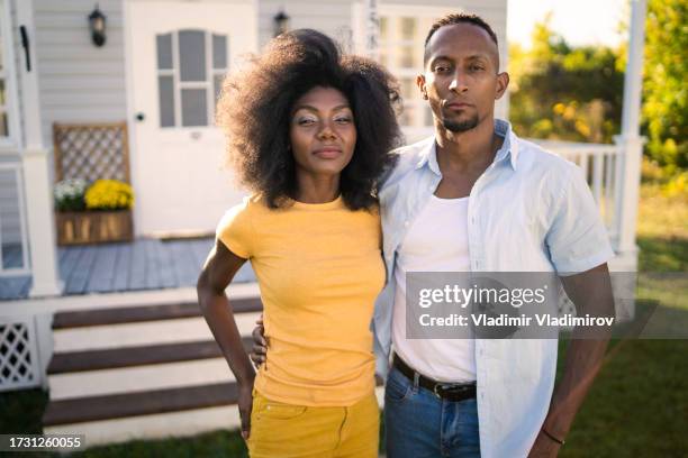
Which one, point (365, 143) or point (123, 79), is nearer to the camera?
point (365, 143)

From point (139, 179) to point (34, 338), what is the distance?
2.31m

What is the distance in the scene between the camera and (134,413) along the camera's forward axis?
12.8ft

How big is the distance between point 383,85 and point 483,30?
382 mm

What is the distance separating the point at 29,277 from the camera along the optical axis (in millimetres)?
4934

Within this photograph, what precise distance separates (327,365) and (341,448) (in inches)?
9.4

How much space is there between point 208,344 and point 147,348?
38cm

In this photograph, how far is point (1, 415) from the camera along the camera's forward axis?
164 inches

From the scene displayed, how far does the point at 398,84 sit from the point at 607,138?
1401 cm

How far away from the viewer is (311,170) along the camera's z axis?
6.47 feet

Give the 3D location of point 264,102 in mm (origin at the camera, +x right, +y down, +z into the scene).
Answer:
(-237, -379, 2021)

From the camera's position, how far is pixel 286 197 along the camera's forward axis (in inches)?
78.0

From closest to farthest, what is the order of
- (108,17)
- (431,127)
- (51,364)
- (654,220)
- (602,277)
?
(602,277), (51,364), (108,17), (431,127), (654,220)

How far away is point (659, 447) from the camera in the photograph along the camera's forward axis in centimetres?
378

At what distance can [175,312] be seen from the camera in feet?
14.5

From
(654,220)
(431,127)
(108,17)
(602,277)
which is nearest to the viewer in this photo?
(602,277)

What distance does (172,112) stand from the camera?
21.5 feet

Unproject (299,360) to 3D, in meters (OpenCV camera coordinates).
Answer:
(-0.13, 0.37, 1.91)

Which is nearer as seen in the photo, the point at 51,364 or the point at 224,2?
the point at 51,364

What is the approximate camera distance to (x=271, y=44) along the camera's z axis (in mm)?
2088

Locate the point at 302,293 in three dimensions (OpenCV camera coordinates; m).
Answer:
(-0.11, 0.18, 1.88)

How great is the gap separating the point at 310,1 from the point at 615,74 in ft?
35.1
